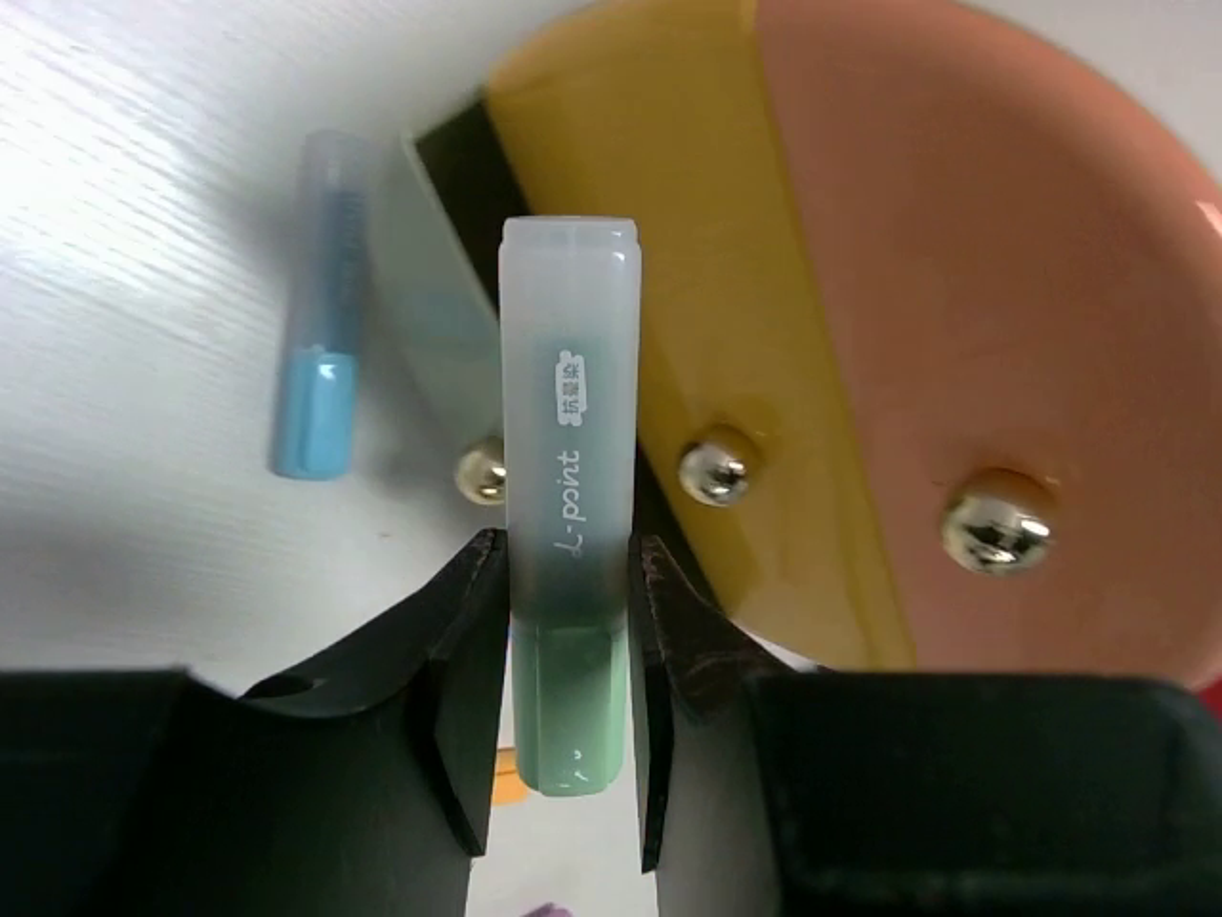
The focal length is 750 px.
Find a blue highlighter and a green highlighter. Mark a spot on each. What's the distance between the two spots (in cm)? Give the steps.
Blue highlighter: at (333, 190), depth ≈ 25.2 cm
Green highlighter: at (569, 268), depth ≈ 11.2 cm
Gap in the image plane ≈ 10.6 cm
Depth gap = 25.2 - 11.2 = 14.0 cm
Distance = √(gap in the image plane² + depth gap²) = √(10.6² + 14.0²) = 17.6 cm
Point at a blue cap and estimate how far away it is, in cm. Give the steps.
Location: (319, 377)
Opposite edges: (309, 478), (326, 351)
Apparent size = √((326 - 309)² + (478 - 351)²) = 128 px
Real size ≈ 4.4 cm
Depth = focal length · real size / apparent size = 750 · 4.4 / 128 = 25.8 cm
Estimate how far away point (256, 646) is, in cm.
27.1
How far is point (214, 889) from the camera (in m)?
0.042
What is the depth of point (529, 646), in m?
0.141
